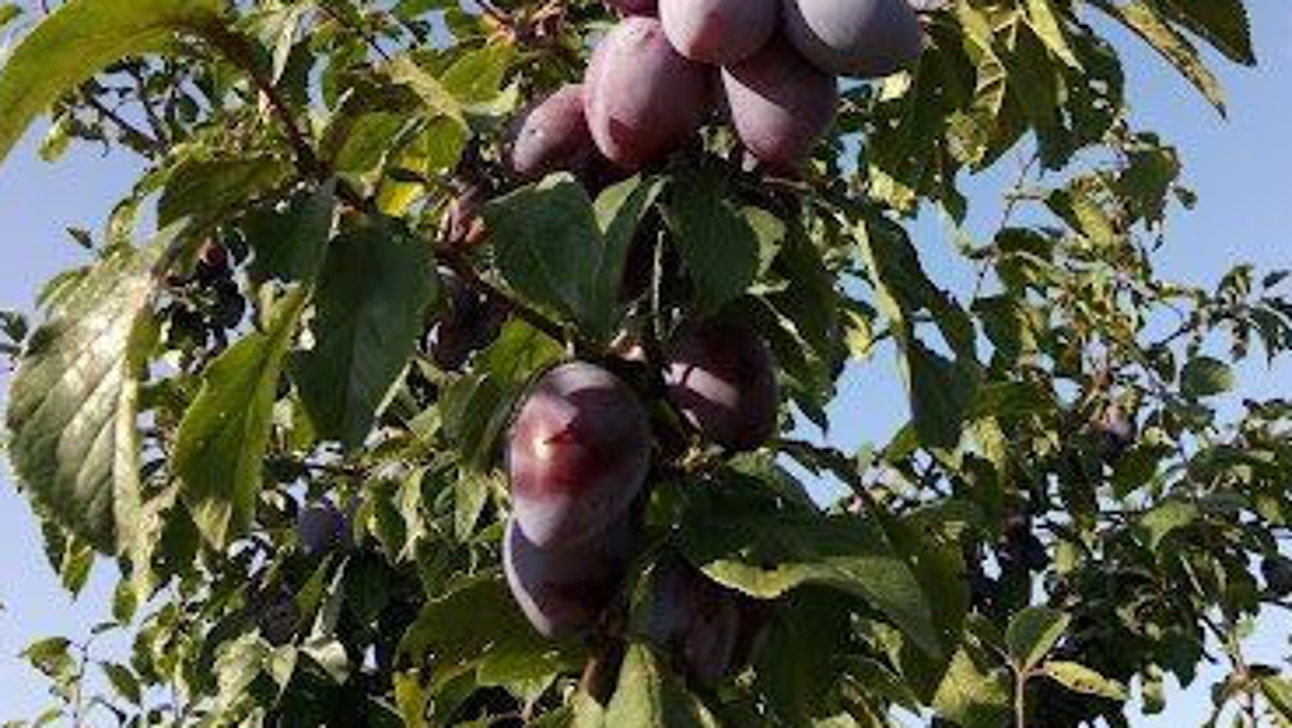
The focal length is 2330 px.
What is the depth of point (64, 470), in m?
0.486
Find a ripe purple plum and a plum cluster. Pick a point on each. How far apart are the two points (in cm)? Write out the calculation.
Ripe purple plum: pixel (575, 456), depth: about 55.1 cm
Plum cluster: pixel (610, 484), depth: about 55.4 cm
Gap in the image plane: about 1.1 cm
Depth gap = 55.4 - 55.1 = 0.3 cm
Total distance = sqrt(gap in the image plane^2 + depth gap^2) = sqrt(1.1^2 + 0.3^2) = 1.1 cm
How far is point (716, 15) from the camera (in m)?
0.563
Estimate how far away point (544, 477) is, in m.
0.548
